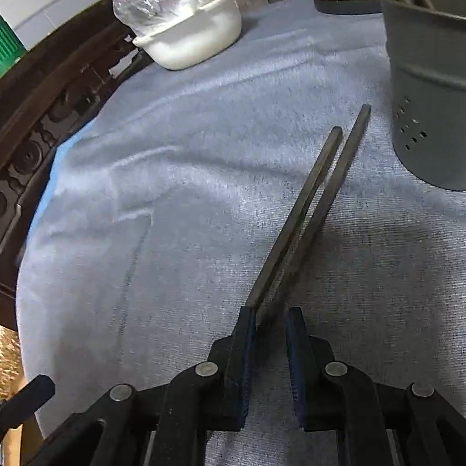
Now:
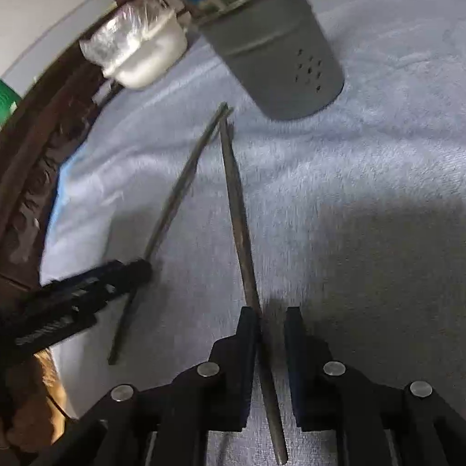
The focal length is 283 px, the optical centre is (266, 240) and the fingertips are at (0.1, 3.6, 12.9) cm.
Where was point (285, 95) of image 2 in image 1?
[462, 159]
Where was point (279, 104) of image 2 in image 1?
[445, 165]
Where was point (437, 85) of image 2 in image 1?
out of view
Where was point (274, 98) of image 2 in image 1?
[439, 155]
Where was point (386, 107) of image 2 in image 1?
out of view
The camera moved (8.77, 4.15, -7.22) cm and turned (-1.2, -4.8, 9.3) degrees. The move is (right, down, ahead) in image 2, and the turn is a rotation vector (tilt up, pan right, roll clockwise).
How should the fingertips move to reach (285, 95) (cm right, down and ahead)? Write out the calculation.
Match in image 1: (462, 159)
Lens distortion: too large to triangulate
Depth: about 17.4 cm
Right of the camera: about 1.2 cm
Down from the camera: about -9.9 cm
Offset = (right, down, depth) - fingertips = (1.2, -9.9, 17.4) - (0.1, 3.6, 12.9) = (1.1, -13.5, 4.5) cm
Would closing now pinch that exact spot? no
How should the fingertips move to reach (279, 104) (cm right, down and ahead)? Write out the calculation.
Match in image 1: (445, 165)
Lens distortion: too large to triangulate
Depth: about 18.3 cm
Right of the camera: about 0.9 cm
Down from the camera: about -9.6 cm
Offset = (right, down, depth) - fingertips = (0.9, -9.6, 18.3) - (0.1, 3.6, 12.9) = (0.8, -13.2, 5.4) cm
Would closing now pinch that exact spot? no
